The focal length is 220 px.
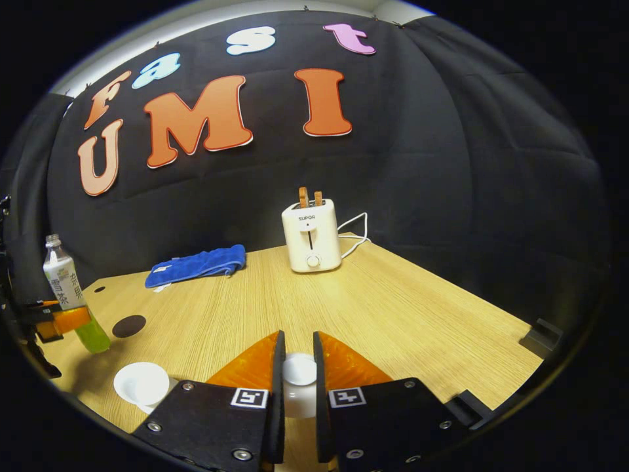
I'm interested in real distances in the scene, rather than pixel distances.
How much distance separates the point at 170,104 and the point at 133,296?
0.719m

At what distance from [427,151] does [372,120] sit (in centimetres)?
23.4

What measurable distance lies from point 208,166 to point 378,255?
0.595m

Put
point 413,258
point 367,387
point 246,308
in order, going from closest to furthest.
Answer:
1. point 367,387
2. point 246,308
3. point 413,258

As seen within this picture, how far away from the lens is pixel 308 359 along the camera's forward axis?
0.110m

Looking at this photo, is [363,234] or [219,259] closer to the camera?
[219,259]

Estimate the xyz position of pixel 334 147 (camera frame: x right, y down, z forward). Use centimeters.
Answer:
(7.3, -33.9, 64.5)

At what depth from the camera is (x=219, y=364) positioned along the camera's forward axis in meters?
0.212

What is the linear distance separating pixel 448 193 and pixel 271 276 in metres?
0.671

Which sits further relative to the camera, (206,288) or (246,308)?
(206,288)

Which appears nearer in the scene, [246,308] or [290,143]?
[246,308]

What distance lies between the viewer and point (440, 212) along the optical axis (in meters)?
0.664

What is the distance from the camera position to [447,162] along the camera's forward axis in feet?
1.950

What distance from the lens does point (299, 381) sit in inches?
3.55

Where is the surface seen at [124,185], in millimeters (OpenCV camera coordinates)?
(-671, -218, 490)

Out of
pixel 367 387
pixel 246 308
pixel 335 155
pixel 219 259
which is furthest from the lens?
pixel 335 155

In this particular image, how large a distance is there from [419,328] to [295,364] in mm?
221

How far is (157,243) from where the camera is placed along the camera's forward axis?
1.985ft

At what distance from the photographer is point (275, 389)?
73 millimetres

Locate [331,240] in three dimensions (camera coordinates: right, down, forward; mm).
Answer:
(39, 11, 485)

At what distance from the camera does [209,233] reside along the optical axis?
0.651 meters

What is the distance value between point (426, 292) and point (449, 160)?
1.855ft

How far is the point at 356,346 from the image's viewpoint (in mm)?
234
